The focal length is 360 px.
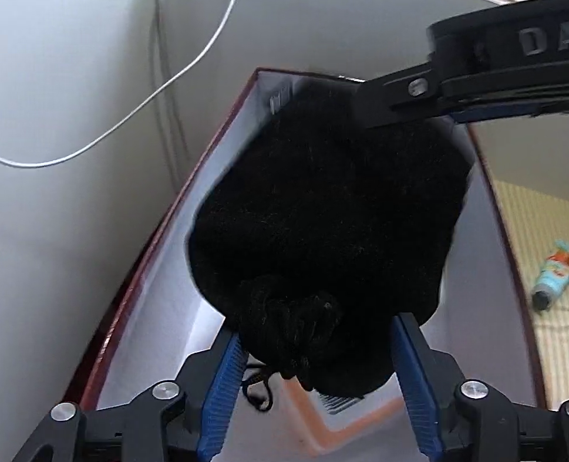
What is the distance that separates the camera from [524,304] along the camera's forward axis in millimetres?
147

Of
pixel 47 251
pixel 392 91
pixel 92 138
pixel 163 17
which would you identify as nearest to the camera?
pixel 392 91

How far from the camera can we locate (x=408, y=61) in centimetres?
30.2

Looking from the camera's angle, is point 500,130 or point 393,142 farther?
point 500,130

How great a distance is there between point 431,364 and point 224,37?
0.355 metres

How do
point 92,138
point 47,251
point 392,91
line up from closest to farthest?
point 392,91 → point 47,251 → point 92,138

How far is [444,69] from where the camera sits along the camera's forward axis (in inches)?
2.78

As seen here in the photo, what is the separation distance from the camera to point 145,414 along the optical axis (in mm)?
69

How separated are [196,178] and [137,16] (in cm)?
22.1

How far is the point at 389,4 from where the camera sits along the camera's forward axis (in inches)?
10.59

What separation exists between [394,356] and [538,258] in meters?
0.277

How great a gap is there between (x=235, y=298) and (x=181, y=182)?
40.7cm

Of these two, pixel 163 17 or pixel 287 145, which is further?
pixel 163 17

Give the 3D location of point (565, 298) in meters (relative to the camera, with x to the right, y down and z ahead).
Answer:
(0.253, 0.063, 0.252)

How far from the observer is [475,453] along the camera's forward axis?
53 millimetres

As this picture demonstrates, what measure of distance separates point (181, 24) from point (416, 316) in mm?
363

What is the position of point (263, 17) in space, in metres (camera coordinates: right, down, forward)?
(-0.025, -0.207, 0.309)

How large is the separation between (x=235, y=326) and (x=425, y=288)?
2.51 inches

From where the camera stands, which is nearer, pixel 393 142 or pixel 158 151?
pixel 393 142

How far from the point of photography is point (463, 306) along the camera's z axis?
21.9 centimetres

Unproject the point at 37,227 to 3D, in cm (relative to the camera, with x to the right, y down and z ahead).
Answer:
(-20.4, -0.3, 24.9)

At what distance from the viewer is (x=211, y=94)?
0.385m

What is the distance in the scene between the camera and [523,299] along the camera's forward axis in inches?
5.88
